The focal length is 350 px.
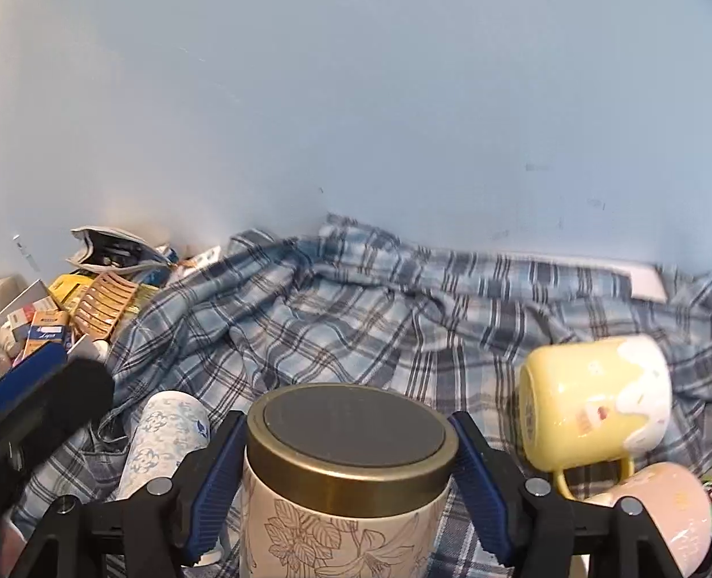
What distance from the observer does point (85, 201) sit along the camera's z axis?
560 mm

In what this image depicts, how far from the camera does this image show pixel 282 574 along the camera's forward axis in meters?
0.08

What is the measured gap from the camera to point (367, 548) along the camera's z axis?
0.08 metres

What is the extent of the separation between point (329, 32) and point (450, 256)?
29.5 cm

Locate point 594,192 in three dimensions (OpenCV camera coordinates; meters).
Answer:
(0.264, -0.114, 0.316)

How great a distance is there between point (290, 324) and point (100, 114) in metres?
0.48

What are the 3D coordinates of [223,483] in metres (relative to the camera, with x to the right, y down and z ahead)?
(-0.037, 0.053, 0.082)

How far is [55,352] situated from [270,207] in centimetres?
36.2

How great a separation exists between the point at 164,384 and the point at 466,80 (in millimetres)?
436

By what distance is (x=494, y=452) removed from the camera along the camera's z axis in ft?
0.29

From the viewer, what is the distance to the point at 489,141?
1.073ft

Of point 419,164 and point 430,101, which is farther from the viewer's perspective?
point 419,164

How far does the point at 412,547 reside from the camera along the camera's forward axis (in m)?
0.08

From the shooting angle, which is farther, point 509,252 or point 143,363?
point 509,252

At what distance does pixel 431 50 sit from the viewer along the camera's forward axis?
0.28 metres

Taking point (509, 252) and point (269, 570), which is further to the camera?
point (509, 252)

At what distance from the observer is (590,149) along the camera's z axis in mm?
288

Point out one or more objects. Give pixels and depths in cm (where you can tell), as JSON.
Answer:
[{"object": "blue wall", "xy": [345, 114], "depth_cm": 35.4}, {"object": "yellow mug", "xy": [594, 400], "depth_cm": 16.0}, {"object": "pink mug", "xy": [671, 508]}, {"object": "gold band", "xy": [343, 492]}]
